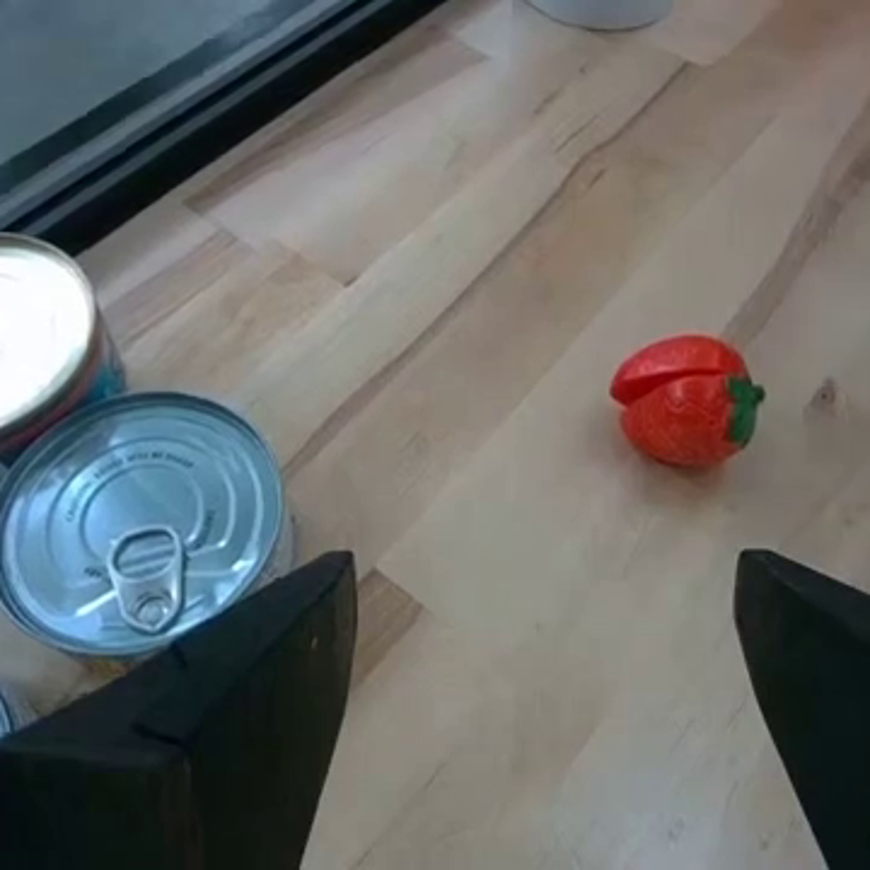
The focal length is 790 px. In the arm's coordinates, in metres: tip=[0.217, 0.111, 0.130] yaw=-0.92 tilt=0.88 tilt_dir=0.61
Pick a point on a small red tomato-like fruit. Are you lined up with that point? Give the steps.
Small red tomato-like fruit: at (685, 354)
Where the gripper would land if lowered straight down: (494, 752)
Gap right in the picture ≈ 0.064 m
Gap up in the picture ≈ 0.122 m
Picture right, in the arm's axes = (cos(yaw), sin(yaw)) = (cos(-0.92), sin(-0.92)) = (0.606, -0.796)
Picture up, in the arm's axes = (-sin(yaw), cos(yaw)) = (0.796, 0.606)
Move = gap right · picture right + gap up · picture up = 0.064 · (0.606, -0.796) + 0.122 · (0.796, 0.606) = (0.136, 0.023) m
New position = tip + move = (0.217, 0.111) + (0.136, 0.023) = (0.353, 0.134) m
Distance to move = √(0.136² + 0.023²) = 0.138 m
Lined up (within 0.02 m)? 0.138 ≥ 0.02, so no
